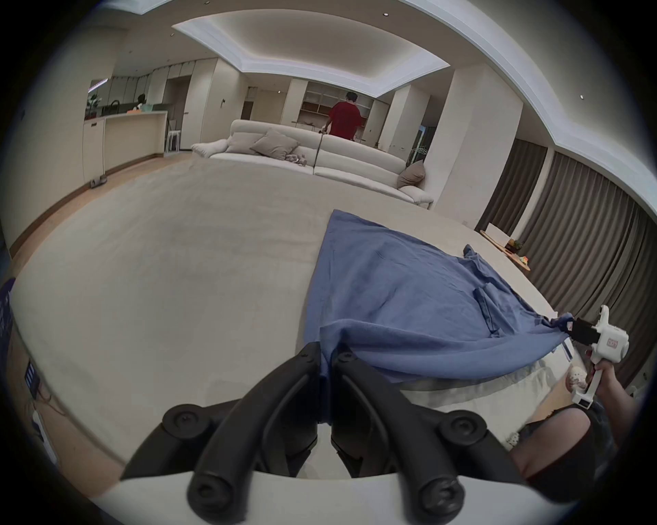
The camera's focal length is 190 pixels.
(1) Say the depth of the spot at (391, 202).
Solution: About 896 mm.
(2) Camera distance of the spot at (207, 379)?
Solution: About 135 mm.
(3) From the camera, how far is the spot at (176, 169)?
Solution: About 589 mm.
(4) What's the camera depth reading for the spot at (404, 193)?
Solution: About 2116 mm.
